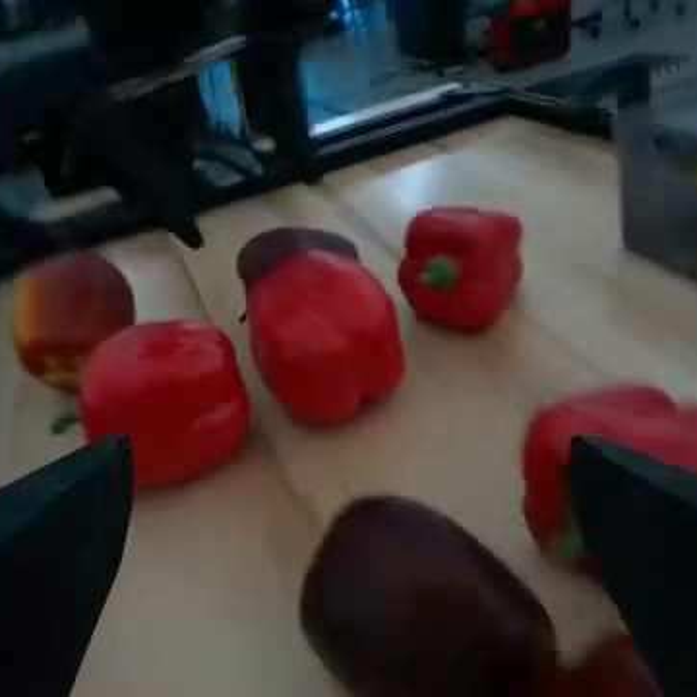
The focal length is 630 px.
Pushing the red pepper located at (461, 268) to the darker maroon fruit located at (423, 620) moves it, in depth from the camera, closer
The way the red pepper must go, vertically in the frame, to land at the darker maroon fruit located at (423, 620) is down.
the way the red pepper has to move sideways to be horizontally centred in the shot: left.
